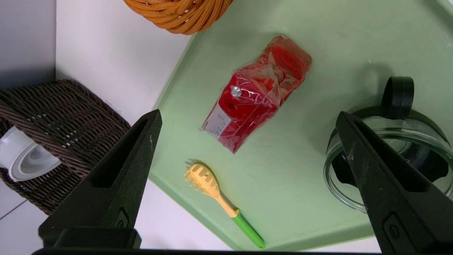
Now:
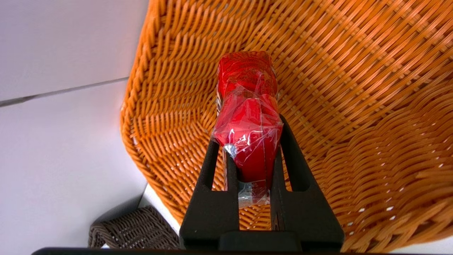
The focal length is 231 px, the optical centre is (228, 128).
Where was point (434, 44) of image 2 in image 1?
out of view
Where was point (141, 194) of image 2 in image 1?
[55, 63]
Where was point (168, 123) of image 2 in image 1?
out of view
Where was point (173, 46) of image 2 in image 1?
out of view
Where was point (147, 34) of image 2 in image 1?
out of view
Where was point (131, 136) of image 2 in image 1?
out of view
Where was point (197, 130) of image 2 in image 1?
out of view
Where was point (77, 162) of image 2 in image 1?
out of view
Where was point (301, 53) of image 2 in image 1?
out of view
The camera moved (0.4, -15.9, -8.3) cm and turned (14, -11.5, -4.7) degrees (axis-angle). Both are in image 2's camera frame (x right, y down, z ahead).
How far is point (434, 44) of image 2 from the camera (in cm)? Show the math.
In image 1: out of view, so can't triangulate
Depth ≈ 13.4 cm
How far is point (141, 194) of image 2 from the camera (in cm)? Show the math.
In image 1: (55, 63)
Lens distortion: small
Corrected for the turn = (55, 63) rotated by (-14, 11.5, 4.7) degrees = (126, 115)
Parallax in y = 115 − 194 = -79 px
Pixels from centre = 115 − 128 = -13 px
Depth = (focal length × move down − pixels from centre × move ahead) / parallax = (231 × (-15.9) − (-13) × (-8.3)) / (-79) = (-3672.9 − 107.9) / (-79) = -3780.8 / (-79) = 47.9 cm
